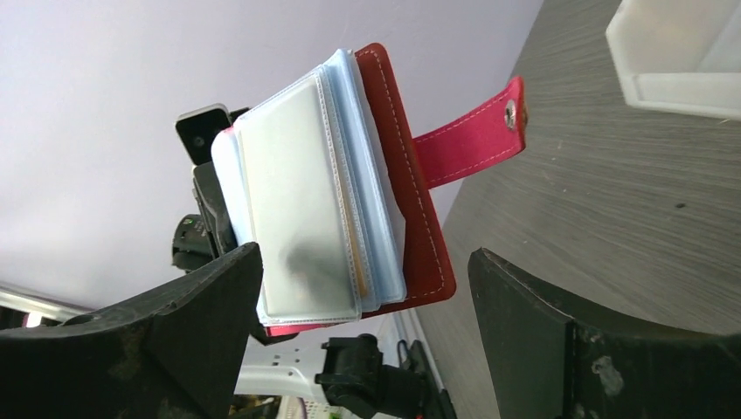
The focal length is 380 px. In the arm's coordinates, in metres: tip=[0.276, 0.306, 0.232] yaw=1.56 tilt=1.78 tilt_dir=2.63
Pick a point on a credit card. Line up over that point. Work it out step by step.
Credit card: pixel (353, 252)
Going straight down, the gripper lands at: (364, 253)
Error right in the picture ≈ 0.004 m
Error up in the picture ≈ -0.012 m
Picture right, in the arm's axes = (cos(yaw), sin(yaw)) = (cos(1.56), sin(1.56)) = (0.011, 1.000)
Picture up, in the arm's axes = (-sin(yaw), cos(yaw)) = (-1.000, 0.011)
Move = error right × picture right + error up × picture up = 0.004 × (0.011, 1.000) + (-0.012) × (-1.000, 0.011) = (0.012, 0.004) m
Target = tip + move = (0.276, 0.306) + (0.012, 0.004) = (0.288, 0.310) m
Distance to move = √(0.012² + 0.004²) = 0.013 m
Lined up before moving (within 0.02 m)? 0.013 < 0.02, so yes
